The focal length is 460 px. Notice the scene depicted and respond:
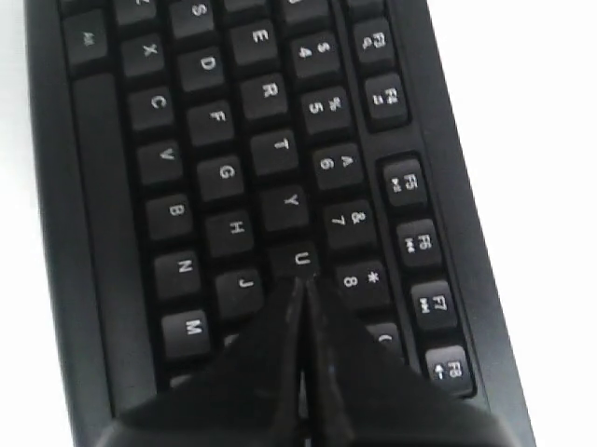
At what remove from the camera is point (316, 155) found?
14.4 cm

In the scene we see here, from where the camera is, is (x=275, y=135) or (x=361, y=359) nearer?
(x=361, y=359)

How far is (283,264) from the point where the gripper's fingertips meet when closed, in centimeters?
2.7

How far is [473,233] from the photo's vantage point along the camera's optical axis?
0.454 feet

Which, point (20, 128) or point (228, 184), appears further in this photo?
point (20, 128)

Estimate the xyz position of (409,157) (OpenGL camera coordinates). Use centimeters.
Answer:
(3.4, 1.4, -14.2)

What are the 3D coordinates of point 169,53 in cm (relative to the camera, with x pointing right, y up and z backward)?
(-4.4, 5.1, -15.7)

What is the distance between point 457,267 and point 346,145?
1.95 inches

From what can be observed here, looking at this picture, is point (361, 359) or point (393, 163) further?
point (393, 163)

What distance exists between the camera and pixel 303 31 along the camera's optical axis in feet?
0.495

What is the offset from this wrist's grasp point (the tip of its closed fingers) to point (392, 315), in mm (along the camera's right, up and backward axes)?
(26, 1, -17)

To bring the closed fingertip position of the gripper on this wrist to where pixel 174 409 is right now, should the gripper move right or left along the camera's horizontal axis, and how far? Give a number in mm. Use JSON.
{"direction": "left", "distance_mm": 17}

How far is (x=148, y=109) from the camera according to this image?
153 millimetres

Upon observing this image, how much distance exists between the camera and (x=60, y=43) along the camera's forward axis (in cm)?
16.4

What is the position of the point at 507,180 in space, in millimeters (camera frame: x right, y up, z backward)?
(72, 8, -159)

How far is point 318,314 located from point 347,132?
70 millimetres

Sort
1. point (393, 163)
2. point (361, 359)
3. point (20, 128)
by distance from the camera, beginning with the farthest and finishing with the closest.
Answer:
point (20, 128), point (393, 163), point (361, 359)

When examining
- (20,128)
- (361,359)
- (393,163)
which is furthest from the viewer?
(20,128)

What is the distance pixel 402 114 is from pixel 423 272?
0.160ft

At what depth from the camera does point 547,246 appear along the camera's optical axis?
6.10 inches

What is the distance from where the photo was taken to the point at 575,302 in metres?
0.152

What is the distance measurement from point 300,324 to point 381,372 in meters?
0.027

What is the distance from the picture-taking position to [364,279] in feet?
0.452

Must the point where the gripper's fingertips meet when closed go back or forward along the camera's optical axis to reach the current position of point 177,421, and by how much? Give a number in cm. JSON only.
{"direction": "back", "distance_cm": 6.6}

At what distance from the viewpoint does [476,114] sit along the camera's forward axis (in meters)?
0.162

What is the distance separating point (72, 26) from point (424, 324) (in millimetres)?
154
